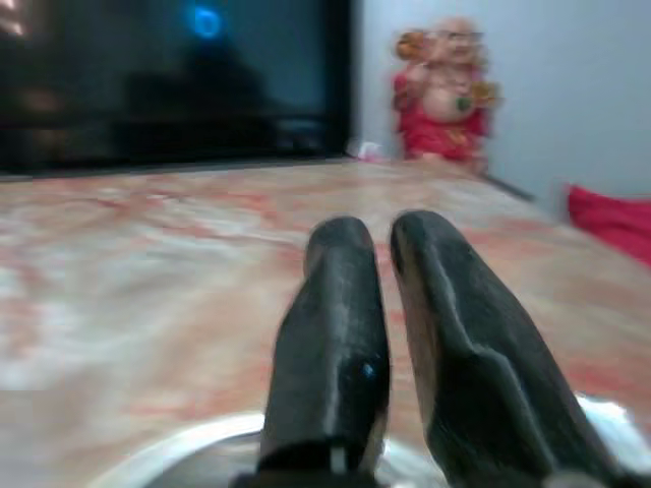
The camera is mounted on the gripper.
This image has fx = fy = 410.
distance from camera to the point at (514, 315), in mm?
65 millimetres
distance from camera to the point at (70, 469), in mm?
206 millimetres
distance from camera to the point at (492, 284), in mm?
70 millimetres
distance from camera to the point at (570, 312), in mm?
345 millimetres
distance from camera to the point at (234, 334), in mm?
310 millimetres
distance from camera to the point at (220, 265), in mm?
416 millimetres
